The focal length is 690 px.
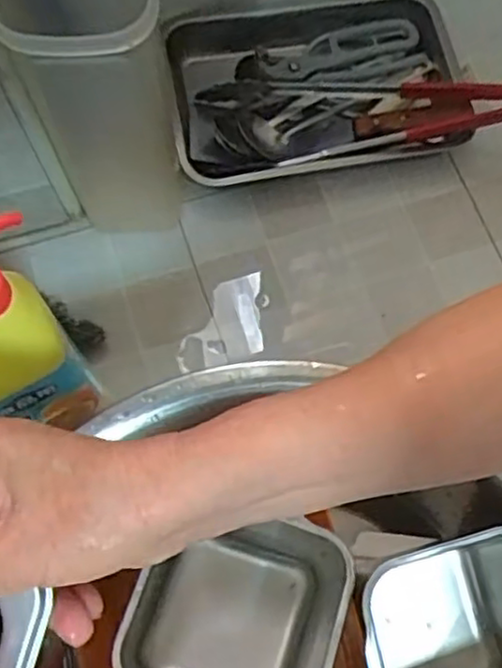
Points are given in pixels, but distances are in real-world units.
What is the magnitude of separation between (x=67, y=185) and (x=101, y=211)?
0.050m

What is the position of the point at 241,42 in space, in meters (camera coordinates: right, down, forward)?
(-0.009, -0.324, 0.809)

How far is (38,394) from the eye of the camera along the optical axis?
50.7 centimetres

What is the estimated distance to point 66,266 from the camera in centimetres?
75.5

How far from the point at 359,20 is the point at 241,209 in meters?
0.273

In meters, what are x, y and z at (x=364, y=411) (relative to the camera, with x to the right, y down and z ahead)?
(0.048, 0.032, 0.286)

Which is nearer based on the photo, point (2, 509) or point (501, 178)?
point (2, 509)

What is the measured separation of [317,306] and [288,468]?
448mm

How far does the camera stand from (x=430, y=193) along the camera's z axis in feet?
2.425

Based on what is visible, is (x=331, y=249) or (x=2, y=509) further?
(x=331, y=249)

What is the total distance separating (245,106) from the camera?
2.534 feet

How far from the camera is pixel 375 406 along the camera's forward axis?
28.7 cm

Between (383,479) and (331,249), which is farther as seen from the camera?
(331,249)

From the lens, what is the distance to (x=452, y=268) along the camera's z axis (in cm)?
72.2

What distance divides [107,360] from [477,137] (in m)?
0.450

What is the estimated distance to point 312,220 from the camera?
740mm

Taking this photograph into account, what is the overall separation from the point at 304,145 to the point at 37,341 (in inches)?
16.16

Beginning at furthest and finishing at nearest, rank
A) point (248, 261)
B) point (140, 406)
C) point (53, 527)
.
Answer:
point (248, 261), point (140, 406), point (53, 527)

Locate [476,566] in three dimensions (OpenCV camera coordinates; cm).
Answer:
(18.6, 19.2, 54.8)

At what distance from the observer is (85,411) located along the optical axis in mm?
576

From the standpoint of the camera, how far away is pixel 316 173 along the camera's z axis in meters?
0.726

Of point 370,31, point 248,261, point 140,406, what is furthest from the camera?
point 370,31

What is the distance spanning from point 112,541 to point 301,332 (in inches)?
18.13
